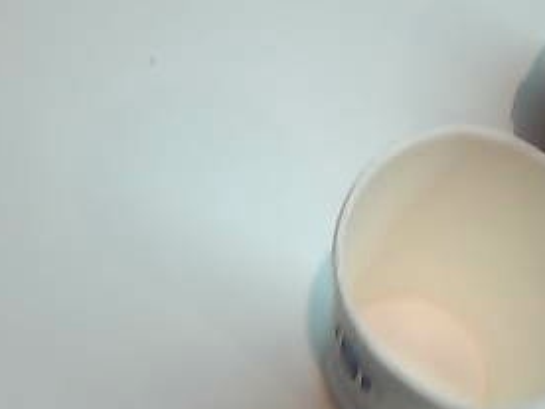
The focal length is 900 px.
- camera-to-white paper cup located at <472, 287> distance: 10.9 inches.
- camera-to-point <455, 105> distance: 13.6 inches.
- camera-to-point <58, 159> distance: 12.4 inches.
